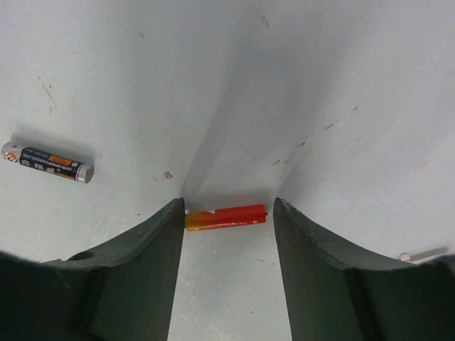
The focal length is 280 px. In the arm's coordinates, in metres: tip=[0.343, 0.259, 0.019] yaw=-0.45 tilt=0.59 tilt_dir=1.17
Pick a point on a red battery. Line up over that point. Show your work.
Red battery: pixel (225, 217)
Spot straight below the gripper: (228, 203)
Gap right in the picture ≈ -0.002 m
Gap up in the picture ≈ -0.005 m
Picture right, in the arm's axes = (cos(yaw), sin(yaw)) = (cos(-0.45), sin(-0.45)) = (0.900, -0.435)
Picture up, in the arm's axes = (-sin(yaw), cos(yaw)) = (0.435, 0.900)
Move = gap right × picture right + gap up × picture up = -0.002 × (0.900, -0.435) + (-0.005) × (0.435, 0.900) = (-0.004, -0.004) m
New position = tip + move = (0.343, 0.259) + (-0.004, -0.004) = (0.339, 0.255) m
Distance to move = √((-0.004)² + (-0.004)²) = 0.006 m
Lined up to begin with (within 0.02 m)? 0.006 < 0.02, so yes
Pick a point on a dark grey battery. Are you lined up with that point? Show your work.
Dark grey battery: pixel (47, 163)
Spot straight below the gripper: (228, 203)
Gap right in the picture ≈ -0.090 m
Gap up in the picture ≈ 0.025 m
Picture right, in the arm's axes = (cos(yaw), sin(yaw)) = (cos(-0.45), sin(-0.45)) = (0.900, -0.435)
Picture up, in the arm's axes = (-sin(yaw), cos(yaw)) = (0.435, 0.900)
Move = gap right × picture right + gap up × picture up = -0.090 × (0.900, -0.435) + 0.025 × (0.435, 0.900) = (-0.070, 0.062) m
New position = tip + move = (0.343, 0.259) + (-0.070, 0.062) = (0.273, 0.321) m
Distance to move = √((-0.070)² + 0.062²) = 0.094 m
Lined up (within 0.02 m)? 0.094 ≥ 0.02, so no
